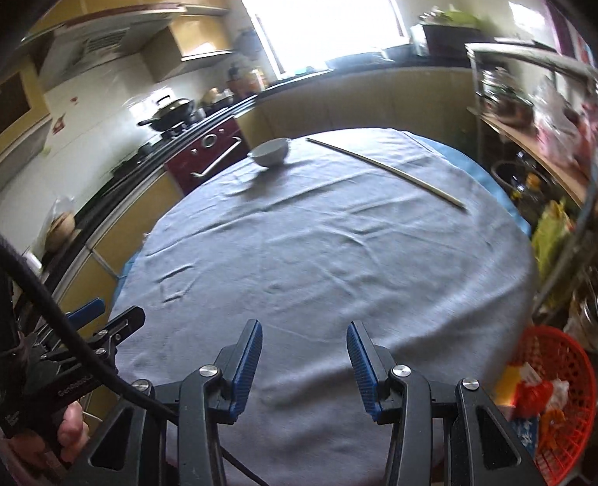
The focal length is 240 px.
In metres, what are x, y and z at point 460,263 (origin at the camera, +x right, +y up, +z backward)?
(0.193, -0.021, -0.238)

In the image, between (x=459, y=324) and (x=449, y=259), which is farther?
(x=449, y=259)

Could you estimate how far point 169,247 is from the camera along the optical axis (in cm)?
51.2

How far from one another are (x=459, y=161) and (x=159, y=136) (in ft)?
5.25

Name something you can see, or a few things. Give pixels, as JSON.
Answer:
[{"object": "red plastic basket", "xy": [563, 401]}]

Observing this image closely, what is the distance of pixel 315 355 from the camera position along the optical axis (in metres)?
0.22

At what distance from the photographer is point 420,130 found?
49.50 inches

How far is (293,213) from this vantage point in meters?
0.42

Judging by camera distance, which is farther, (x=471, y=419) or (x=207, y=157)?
(x=207, y=157)

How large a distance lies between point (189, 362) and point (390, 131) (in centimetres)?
69.5

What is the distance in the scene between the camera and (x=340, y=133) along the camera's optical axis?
0.69 m

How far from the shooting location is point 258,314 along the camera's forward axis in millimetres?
287

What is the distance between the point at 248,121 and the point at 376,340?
1444 mm

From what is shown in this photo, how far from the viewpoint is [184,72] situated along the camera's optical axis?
4.578 feet

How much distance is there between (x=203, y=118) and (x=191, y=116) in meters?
0.45

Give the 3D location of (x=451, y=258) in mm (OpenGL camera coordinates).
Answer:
(184, -15, -248)

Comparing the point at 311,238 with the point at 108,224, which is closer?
the point at 311,238

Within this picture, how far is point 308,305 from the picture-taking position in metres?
0.27
